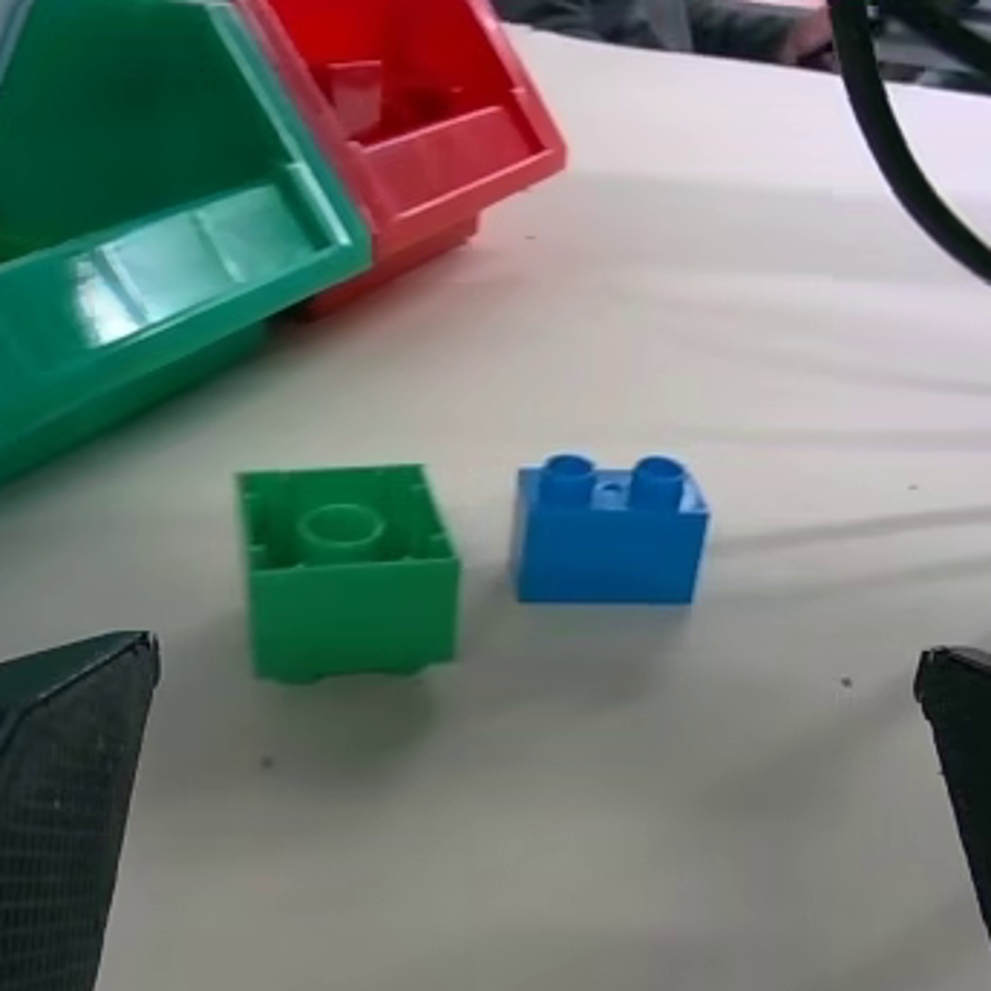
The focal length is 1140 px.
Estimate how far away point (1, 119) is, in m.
0.284
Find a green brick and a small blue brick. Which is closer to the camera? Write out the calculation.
Green brick: pixel (347, 568), depth ≈ 16.4 cm
Small blue brick: pixel (615, 531), depth ≈ 19.3 cm
Depths: 16.4 < 19.3
Answer: green brick
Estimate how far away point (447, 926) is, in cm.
13.8
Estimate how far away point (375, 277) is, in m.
0.326
